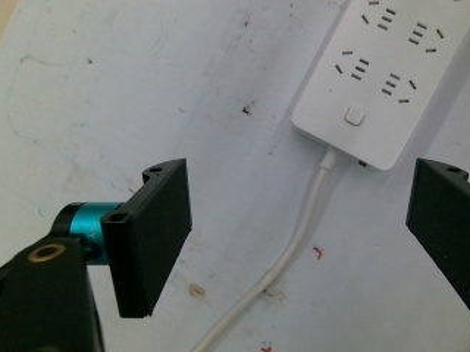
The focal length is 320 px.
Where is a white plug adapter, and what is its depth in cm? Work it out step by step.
Location: (395, 40)
Opposite edges: (332, 33), (434, 88)
Span in the image = √((434 − 332)² + (88 − 33)²) = 116 px
Actual span ≈ 8.6 cm
Distance = focal length × actual span ÷ span in the image = 320 × 8.6 ÷ 116 = 23.7 cm
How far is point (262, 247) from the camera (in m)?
0.27
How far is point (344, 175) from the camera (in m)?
0.27
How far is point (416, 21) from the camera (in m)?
0.23
